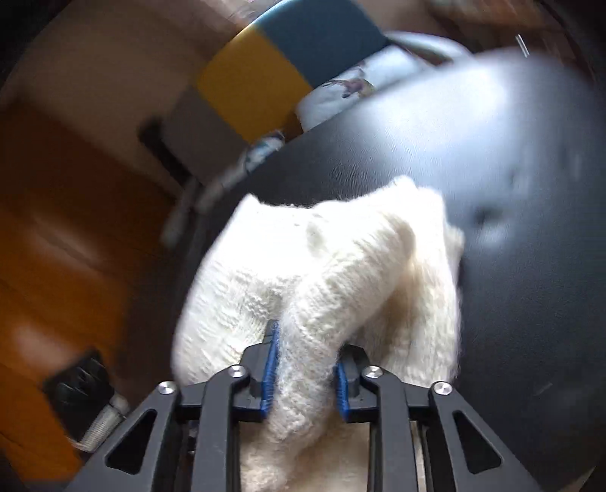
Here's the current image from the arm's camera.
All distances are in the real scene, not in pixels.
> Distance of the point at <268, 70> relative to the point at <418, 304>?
~99.5 cm
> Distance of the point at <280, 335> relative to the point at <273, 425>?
~4.1 cm
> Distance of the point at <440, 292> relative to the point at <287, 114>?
~97.4 cm
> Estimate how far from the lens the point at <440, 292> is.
11.7 cm.
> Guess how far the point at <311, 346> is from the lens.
Approximately 9.0 cm.
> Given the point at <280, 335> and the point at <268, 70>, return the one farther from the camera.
The farther one is the point at <268, 70>.
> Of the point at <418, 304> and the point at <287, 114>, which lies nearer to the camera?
Going with the point at <418, 304>.
